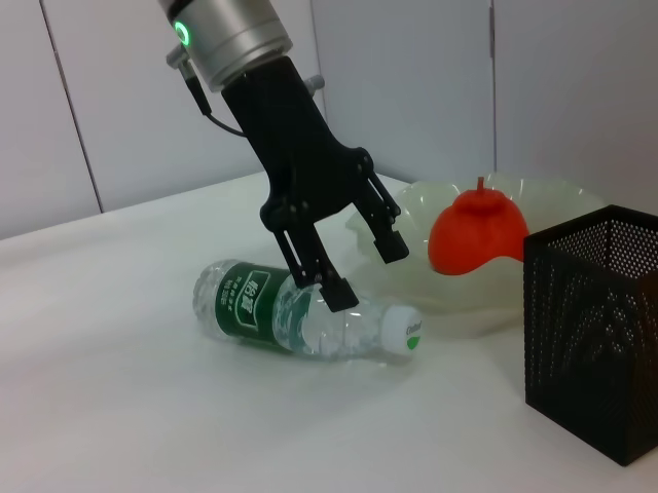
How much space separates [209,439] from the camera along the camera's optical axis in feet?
1.284

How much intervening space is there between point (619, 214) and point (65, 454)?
36.8 centimetres

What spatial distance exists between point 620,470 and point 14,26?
31.48 inches

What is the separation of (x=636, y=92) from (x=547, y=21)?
0.110 m

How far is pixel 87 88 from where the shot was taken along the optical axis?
831mm

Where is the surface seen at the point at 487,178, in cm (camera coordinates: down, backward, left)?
(-6.9, -61.6, -15.0)

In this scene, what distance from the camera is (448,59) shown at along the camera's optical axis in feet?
2.269

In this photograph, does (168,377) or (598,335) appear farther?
(168,377)

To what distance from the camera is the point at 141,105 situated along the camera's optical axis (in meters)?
0.869

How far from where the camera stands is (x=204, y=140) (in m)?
0.927

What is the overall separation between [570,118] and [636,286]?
1.045 ft

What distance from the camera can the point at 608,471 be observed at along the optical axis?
1.072 ft

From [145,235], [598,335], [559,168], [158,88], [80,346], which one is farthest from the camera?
[158,88]

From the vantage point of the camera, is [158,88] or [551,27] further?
[158,88]

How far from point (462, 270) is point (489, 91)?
0.224 m

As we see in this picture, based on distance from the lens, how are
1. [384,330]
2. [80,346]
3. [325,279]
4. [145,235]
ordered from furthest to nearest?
[145,235]
[80,346]
[384,330]
[325,279]

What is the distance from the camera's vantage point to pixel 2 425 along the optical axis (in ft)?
1.420

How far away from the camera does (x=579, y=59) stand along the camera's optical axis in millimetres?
538

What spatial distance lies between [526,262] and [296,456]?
17.3 cm

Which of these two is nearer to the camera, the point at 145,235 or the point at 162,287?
the point at 162,287

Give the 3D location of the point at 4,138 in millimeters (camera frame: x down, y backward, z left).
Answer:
(-140, -800, 421)

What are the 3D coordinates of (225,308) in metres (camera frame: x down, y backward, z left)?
(0.045, -0.461, 0.081)

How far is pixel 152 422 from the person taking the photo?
41.5 cm
